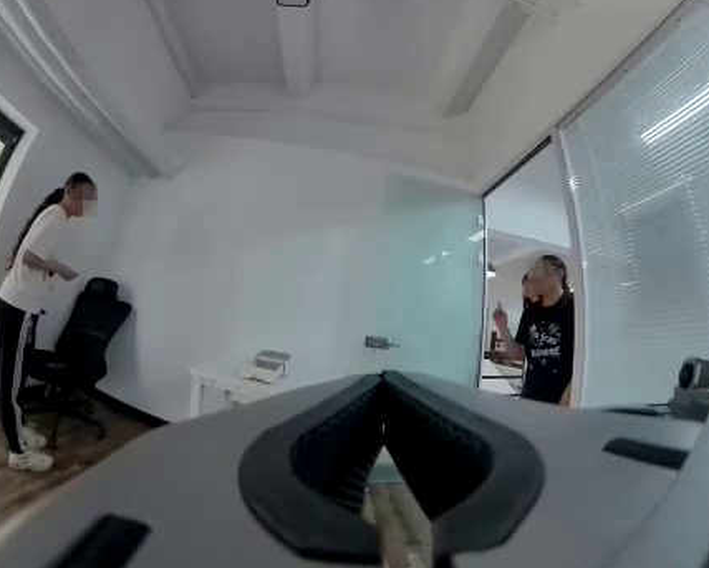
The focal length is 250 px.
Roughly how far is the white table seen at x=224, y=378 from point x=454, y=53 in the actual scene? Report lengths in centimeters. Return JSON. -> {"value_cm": 293}
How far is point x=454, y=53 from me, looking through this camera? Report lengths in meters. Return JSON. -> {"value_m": 1.55}
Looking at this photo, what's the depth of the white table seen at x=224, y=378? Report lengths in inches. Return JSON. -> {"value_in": 45}
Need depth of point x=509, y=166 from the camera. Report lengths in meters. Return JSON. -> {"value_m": 1.54}
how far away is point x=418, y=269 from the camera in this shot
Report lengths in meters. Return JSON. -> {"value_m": 1.83}
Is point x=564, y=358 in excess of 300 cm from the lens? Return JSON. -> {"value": false}
